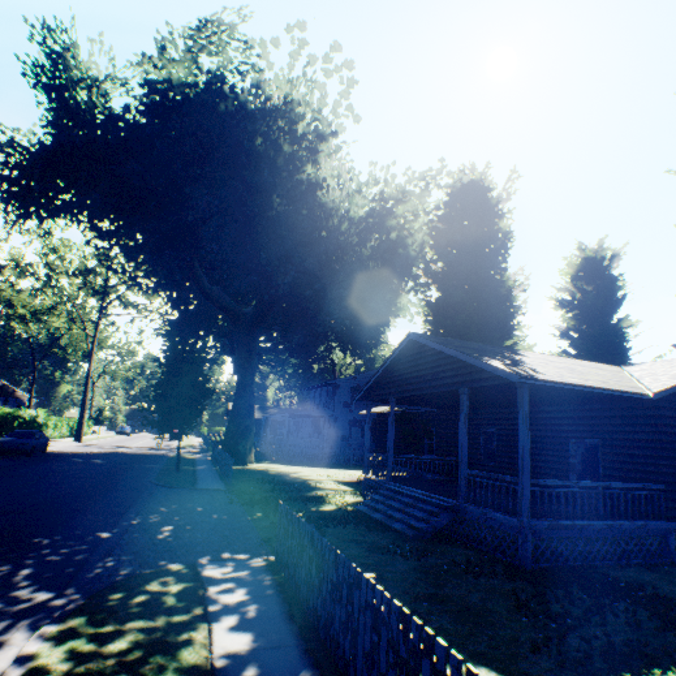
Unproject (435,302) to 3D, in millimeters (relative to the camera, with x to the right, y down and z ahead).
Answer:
(6153, -2167, 26175)

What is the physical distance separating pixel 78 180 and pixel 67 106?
170 inches

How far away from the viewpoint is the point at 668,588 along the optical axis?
884cm

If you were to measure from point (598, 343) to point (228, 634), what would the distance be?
28812 millimetres

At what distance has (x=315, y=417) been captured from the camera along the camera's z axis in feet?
159

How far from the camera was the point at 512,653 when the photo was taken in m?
5.57

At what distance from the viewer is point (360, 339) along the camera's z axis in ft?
102

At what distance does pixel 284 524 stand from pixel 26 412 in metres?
46.2

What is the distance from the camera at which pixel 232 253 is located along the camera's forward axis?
79.6 feet

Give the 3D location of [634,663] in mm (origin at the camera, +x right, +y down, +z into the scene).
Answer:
(4115, 4509, 5490)

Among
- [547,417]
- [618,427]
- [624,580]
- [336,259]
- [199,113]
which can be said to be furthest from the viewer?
[336,259]

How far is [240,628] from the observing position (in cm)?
559

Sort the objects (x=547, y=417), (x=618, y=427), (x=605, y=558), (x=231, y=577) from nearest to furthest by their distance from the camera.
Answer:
(x=231, y=577)
(x=605, y=558)
(x=618, y=427)
(x=547, y=417)

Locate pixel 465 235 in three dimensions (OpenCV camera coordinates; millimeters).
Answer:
(8176, -6522, 26831)

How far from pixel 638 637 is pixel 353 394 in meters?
38.1

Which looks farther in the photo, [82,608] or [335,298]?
[335,298]

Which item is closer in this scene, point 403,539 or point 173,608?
point 173,608

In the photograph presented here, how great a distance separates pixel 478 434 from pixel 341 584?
1574 centimetres

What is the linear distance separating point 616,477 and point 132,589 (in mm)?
13589

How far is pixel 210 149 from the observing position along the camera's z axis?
23.3m

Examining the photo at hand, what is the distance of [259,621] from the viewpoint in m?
5.82

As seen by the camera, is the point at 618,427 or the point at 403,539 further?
the point at 618,427

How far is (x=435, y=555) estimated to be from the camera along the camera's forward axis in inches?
402
